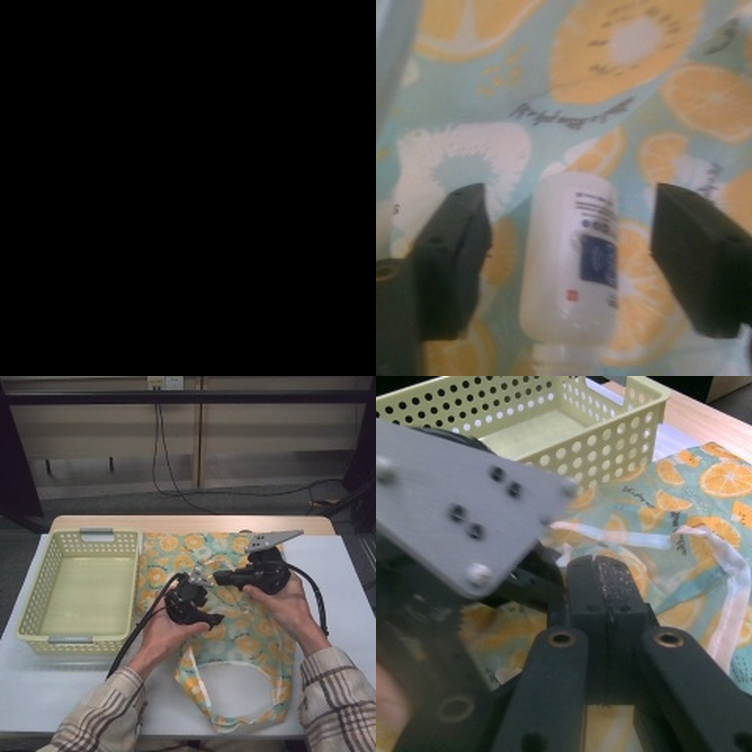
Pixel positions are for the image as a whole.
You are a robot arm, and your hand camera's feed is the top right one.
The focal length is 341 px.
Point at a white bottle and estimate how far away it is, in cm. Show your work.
Position in the image: (572, 265)
Opposite edges: (525, 274), (614, 274)
Size in the image = 614 - 525 = 89 px
True size ≈ 2.8 cm
Distance from the camera = focal length × true size / size in the image = 341 × 2.8 / 89 = 10.7 cm
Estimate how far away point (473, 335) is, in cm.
11.4
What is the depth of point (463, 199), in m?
0.090
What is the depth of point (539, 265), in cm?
10.5
